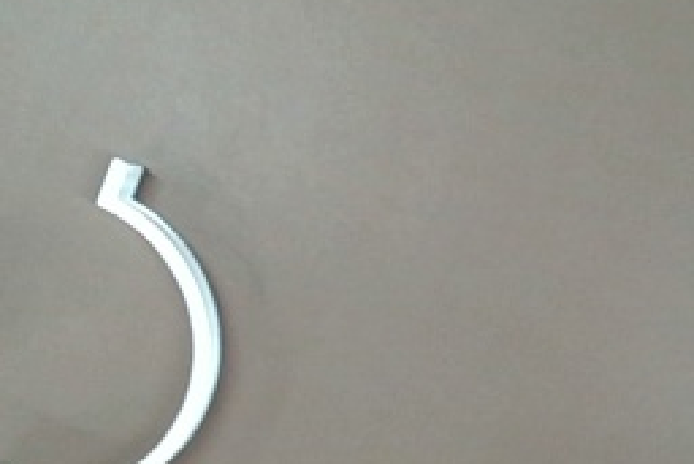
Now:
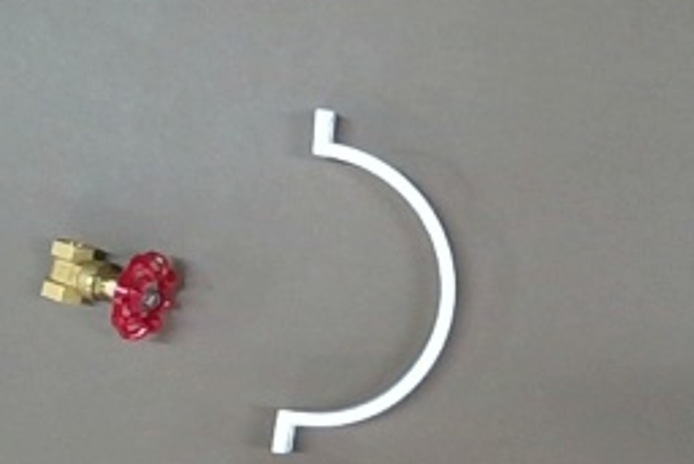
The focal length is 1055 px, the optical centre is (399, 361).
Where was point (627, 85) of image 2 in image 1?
[462, 240]
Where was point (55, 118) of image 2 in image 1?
out of view
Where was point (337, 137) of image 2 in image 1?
[137, 193]
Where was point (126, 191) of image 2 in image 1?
out of view
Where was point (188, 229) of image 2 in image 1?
out of view
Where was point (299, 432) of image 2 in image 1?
out of view
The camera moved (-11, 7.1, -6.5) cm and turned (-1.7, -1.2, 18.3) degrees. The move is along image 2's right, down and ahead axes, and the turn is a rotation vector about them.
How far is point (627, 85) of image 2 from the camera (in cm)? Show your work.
In image 1: (462, 240)
Lens distortion: small
Without the rotation = (462, 240) rotated by (1.7, 1.2, -18.3) degrees = (438, 191)
Parallax in x = 438 - 627 = -189 px
Pixels from centre = 438 - 399 = 39 px
Depth = (focal length * move right - pixels from centre * move ahead) / parallax = (1055 * (-11) - 39 * (-6.5)) / (-189) = (-11605 - (-253.5)) / (-189) = -11351.5 / (-189) = 60.1 cm
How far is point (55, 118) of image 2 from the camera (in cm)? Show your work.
In image 1: out of view, so can't triangulate
Estimated depth ≈ 61.4 cm
